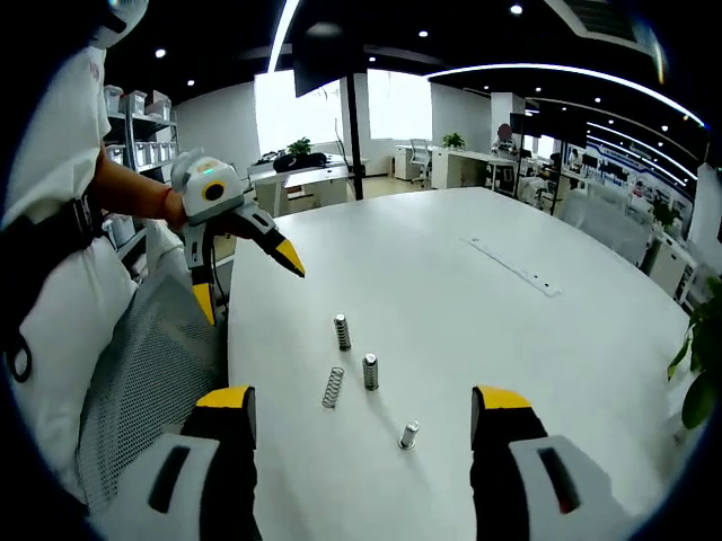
(1) How much depth separates the spot at x=265, y=260 from the spot at x=354, y=225 in meters?
Solution: The distance from the camera to the spot at x=354, y=225 exceeds that to the spot at x=265, y=260 by 0.15 metres.
(2) checking depth order, the spot at x=231, y=95 or the spot at x=423, y=105 nearer the camera?
Solution: Of the spot at x=231, y=95 and the spot at x=423, y=105, the camera is closer to the spot at x=231, y=95.
(3) Estimate the camera's range to the spot at x=531, y=377. Report lengths in meters.
Solution: The distance from the camera to the spot at x=531, y=377 comes out to 0.25 metres.
